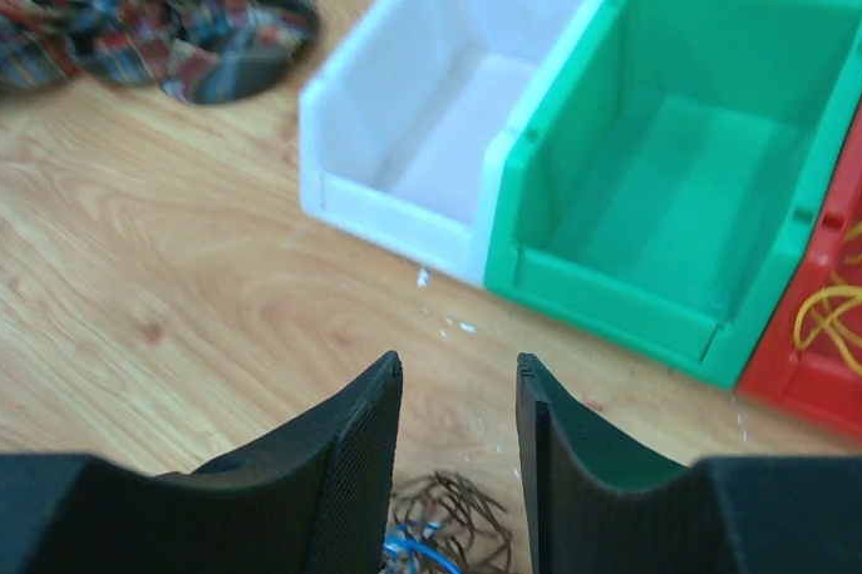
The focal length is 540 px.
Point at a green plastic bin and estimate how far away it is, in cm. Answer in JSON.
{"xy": [669, 163], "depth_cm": 30.7}
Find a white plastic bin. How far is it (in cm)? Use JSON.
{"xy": [425, 90], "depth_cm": 35.4}
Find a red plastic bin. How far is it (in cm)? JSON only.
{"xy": [802, 381], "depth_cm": 20.8}
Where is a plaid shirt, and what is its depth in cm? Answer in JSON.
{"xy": [211, 49], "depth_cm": 40.6}
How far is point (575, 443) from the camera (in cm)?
8.4
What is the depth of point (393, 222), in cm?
28.0
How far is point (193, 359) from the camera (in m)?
0.316
